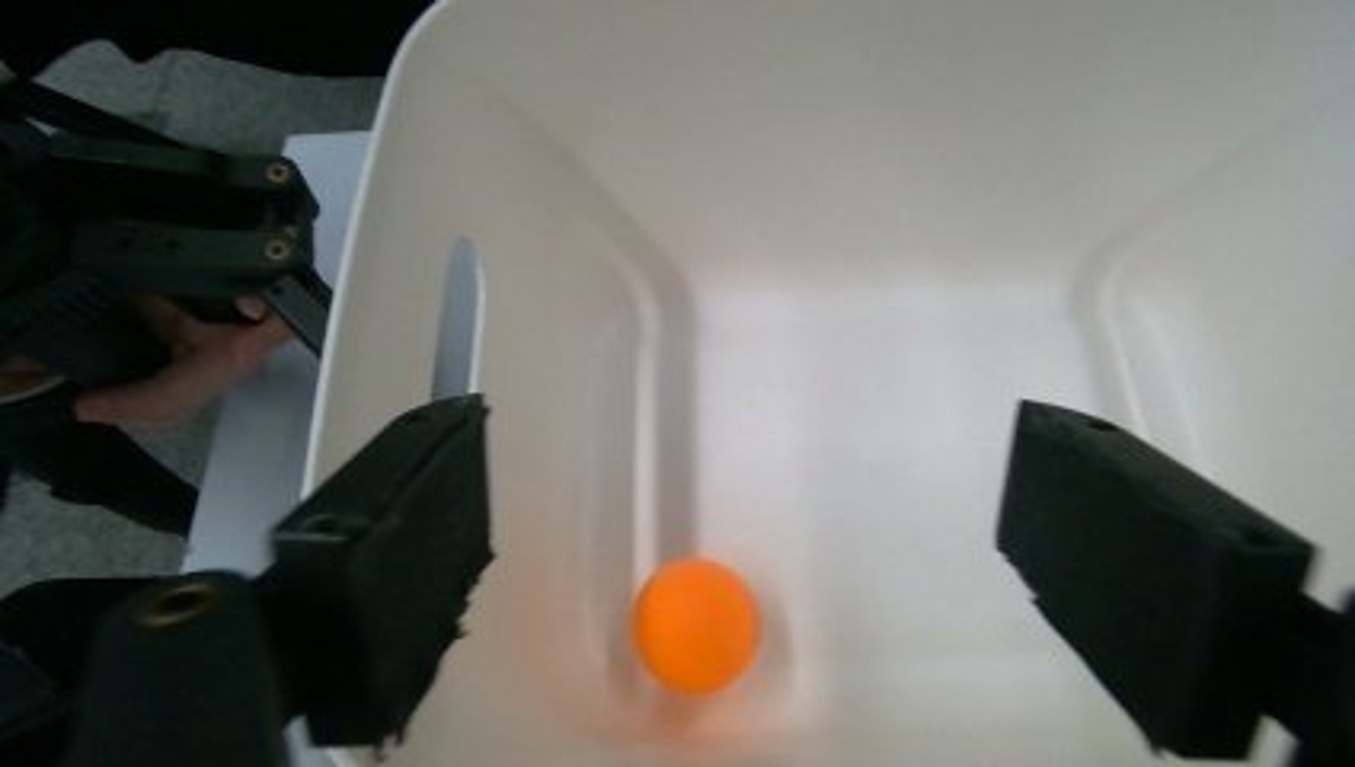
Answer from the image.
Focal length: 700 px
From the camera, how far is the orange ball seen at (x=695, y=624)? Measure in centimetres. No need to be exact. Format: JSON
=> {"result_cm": 21}
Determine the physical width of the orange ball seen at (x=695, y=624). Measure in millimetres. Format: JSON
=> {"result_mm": 40}
